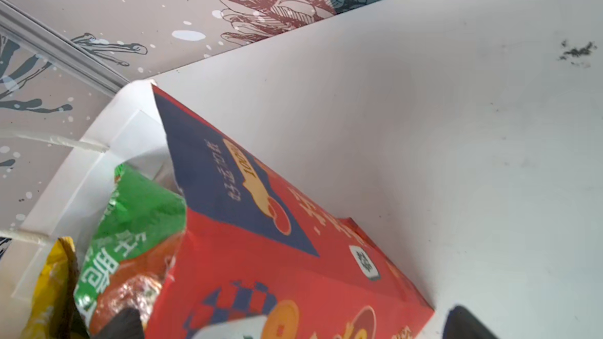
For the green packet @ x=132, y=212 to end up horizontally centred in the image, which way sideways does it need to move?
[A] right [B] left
A
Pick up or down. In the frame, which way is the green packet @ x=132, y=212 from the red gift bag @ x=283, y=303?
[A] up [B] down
A
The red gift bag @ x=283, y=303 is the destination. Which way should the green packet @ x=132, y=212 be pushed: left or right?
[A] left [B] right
B
